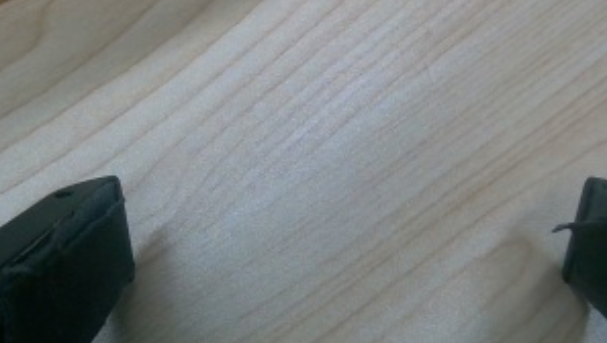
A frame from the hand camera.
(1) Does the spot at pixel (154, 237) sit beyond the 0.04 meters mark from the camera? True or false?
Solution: true
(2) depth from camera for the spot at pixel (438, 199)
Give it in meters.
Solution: 0.100
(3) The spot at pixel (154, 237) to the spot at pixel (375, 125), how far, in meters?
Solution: 0.057
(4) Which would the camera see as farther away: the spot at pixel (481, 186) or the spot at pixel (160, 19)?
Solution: spot at pixel (160, 19)
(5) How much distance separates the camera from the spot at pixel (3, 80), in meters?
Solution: 0.117
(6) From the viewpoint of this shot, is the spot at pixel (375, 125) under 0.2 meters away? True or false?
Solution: true
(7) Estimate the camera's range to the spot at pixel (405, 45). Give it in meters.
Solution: 0.119
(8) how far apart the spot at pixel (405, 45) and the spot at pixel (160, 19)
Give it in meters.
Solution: 0.067
